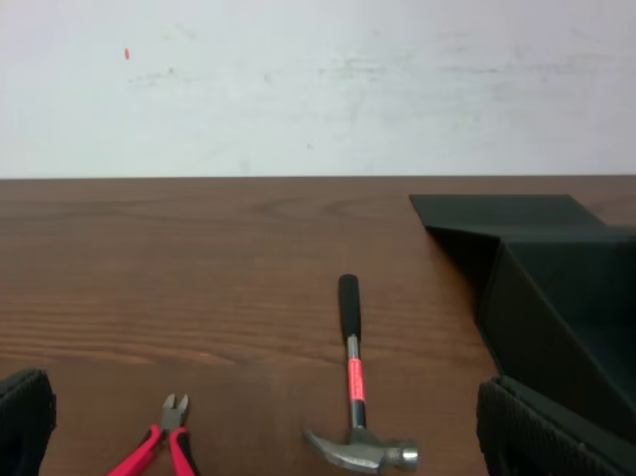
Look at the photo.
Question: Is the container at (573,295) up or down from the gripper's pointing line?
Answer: down

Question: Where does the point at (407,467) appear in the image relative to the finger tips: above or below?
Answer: below

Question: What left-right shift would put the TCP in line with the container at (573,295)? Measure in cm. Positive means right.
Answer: +23.0

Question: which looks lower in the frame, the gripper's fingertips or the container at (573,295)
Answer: the gripper's fingertips

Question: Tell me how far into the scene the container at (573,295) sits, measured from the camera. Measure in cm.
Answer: 32.3

